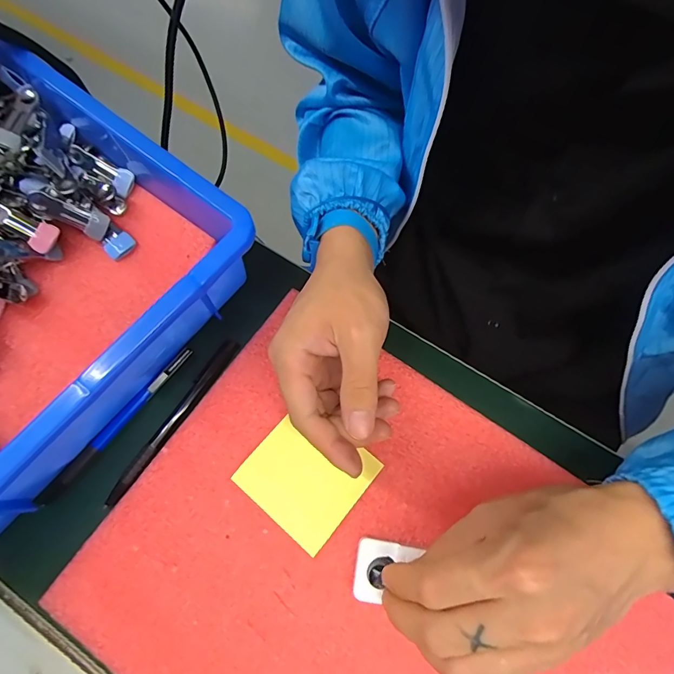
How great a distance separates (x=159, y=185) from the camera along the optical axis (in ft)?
1.11

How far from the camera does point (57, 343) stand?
0.31 metres

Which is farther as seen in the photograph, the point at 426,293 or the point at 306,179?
the point at 426,293

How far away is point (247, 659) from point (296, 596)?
4.3 cm

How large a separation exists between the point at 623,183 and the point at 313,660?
1.102 feet

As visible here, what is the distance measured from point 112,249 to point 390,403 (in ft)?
0.82

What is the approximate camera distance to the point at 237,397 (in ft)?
1.00

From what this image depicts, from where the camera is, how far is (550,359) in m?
0.41

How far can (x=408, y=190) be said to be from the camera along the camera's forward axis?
1.139 feet

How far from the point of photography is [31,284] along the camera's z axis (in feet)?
1.04

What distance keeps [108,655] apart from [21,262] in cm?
27.8

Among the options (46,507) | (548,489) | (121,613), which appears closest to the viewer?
(548,489)

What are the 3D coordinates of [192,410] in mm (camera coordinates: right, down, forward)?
(-107, 55, 306)

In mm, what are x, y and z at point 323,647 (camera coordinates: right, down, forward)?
(-9, 192, 254)

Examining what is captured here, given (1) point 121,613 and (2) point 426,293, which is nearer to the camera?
(1) point 121,613

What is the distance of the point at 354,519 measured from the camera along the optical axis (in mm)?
280

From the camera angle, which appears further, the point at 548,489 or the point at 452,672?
the point at 548,489

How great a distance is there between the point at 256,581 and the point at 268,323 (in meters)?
0.18

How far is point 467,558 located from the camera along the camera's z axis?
19.6 cm

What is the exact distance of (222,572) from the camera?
267 millimetres

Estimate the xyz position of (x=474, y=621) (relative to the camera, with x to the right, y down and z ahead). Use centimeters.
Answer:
(6.3, 13.1, 19.0)

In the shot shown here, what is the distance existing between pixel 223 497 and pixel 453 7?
31.1 cm

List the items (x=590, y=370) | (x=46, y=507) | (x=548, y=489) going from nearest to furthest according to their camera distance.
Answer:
(x=548, y=489)
(x=46, y=507)
(x=590, y=370)
